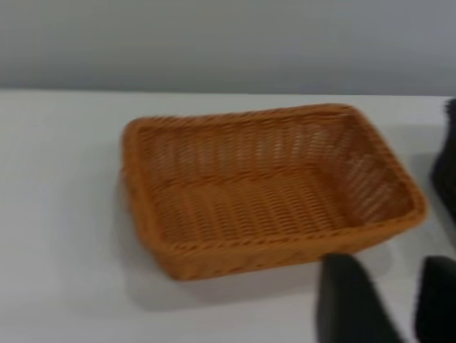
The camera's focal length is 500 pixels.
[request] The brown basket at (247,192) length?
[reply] 29.7 centimetres
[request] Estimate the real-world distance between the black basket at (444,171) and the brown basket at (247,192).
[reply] 24.0 centimetres
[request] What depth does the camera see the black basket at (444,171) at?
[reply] 61.2 centimetres
